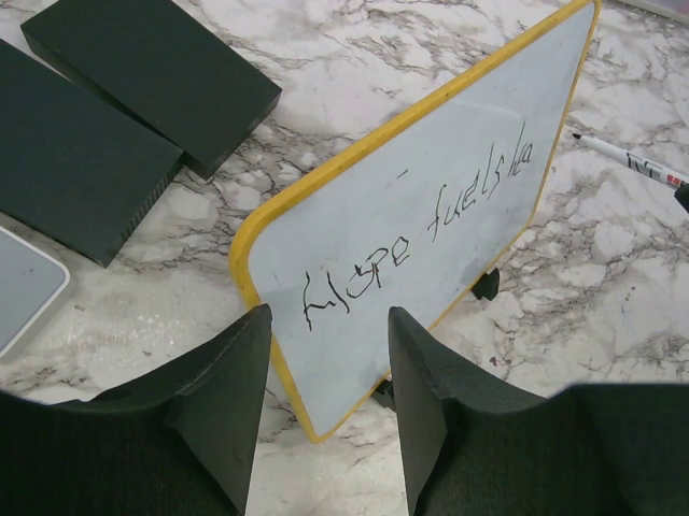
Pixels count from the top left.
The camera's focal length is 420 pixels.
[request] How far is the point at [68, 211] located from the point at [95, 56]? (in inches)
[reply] 4.7 inches.
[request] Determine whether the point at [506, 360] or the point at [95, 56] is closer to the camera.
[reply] The point at [95, 56].
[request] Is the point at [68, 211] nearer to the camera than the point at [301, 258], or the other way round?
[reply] The point at [301, 258].
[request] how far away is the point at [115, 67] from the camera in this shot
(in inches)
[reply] 12.0 inches.
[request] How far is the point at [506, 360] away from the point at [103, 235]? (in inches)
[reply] 13.8 inches.
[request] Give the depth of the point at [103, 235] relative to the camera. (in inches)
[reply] 10.9 inches.
